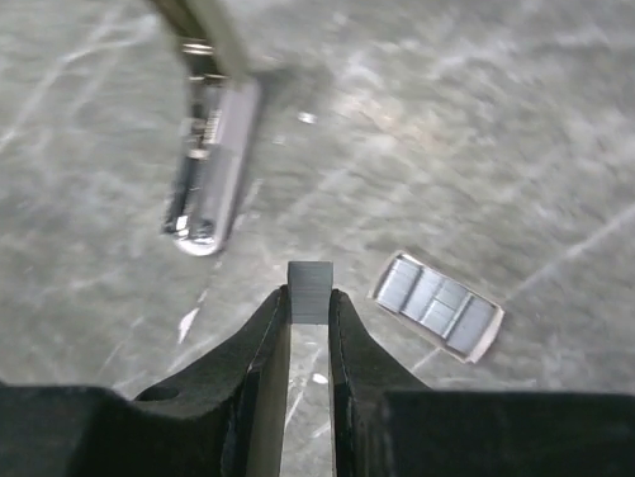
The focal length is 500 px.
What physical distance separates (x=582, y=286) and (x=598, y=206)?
38 millimetres

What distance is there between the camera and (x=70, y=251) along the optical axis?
1.070 ft

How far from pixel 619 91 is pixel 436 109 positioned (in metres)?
0.083

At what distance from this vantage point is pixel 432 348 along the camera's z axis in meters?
0.253

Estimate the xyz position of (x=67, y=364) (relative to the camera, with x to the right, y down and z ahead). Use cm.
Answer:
(-16.4, 8.3, 32.7)

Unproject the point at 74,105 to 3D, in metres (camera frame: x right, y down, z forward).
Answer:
(-0.158, -0.086, 0.325)

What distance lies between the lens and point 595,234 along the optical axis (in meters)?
0.229

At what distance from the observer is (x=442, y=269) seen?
25.1cm

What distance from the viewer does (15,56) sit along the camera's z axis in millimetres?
340

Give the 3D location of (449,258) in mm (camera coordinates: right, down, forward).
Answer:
(66, 10, 250)

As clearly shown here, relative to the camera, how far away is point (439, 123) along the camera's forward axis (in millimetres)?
251

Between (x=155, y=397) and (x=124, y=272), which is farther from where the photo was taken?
(x=124, y=272)

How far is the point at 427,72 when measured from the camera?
253 millimetres

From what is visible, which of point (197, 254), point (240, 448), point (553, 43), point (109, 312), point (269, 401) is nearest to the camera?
point (240, 448)

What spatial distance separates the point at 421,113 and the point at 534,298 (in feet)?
0.352

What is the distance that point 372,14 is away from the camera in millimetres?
262

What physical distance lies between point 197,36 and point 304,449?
0.220 meters

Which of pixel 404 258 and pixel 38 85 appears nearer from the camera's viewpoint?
pixel 404 258

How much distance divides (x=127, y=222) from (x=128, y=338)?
7.2 cm

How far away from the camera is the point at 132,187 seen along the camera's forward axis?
12.21 inches

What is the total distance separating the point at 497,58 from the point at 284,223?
0.138 meters

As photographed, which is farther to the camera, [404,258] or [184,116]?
[184,116]

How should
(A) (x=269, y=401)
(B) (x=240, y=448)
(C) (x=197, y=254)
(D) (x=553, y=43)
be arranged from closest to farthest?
(B) (x=240, y=448), (A) (x=269, y=401), (D) (x=553, y=43), (C) (x=197, y=254)
